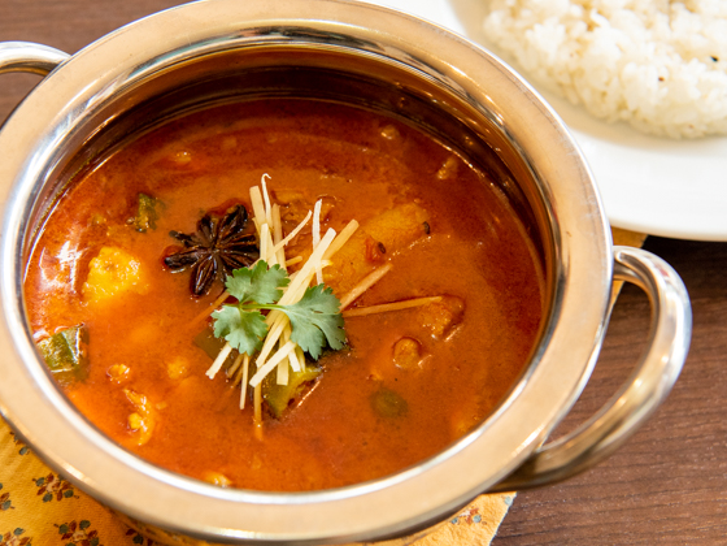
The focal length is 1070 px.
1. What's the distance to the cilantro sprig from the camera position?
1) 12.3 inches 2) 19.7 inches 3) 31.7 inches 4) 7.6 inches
1) 12.3 inches
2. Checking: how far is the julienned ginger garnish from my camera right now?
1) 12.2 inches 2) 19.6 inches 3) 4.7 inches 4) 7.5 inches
1) 12.2 inches
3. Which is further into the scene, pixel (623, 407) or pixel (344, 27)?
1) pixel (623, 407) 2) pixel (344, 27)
2) pixel (344, 27)
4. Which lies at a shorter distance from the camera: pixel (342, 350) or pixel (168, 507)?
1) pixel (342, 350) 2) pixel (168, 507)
2) pixel (168, 507)
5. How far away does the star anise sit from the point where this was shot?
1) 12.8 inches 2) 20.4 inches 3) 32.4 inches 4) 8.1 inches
1) 12.8 inches
